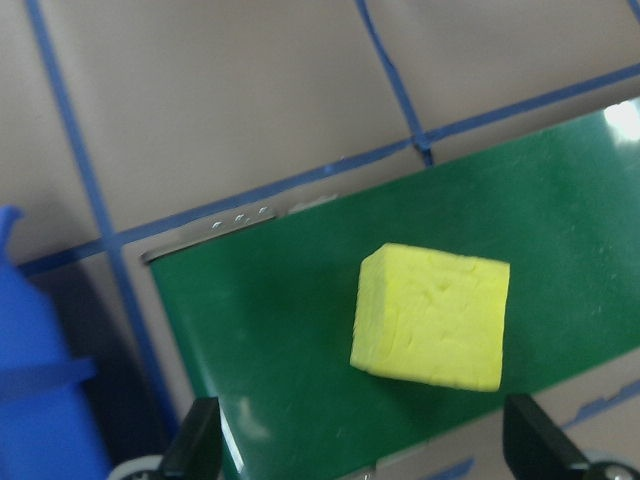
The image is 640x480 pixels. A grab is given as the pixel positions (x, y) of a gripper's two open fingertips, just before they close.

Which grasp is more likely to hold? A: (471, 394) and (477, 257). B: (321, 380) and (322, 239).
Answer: A

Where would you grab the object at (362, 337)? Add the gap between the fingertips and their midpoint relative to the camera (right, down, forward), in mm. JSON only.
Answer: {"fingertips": [[399, 390], [438, 245]], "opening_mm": 84, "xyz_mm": [54, 43, 261]}

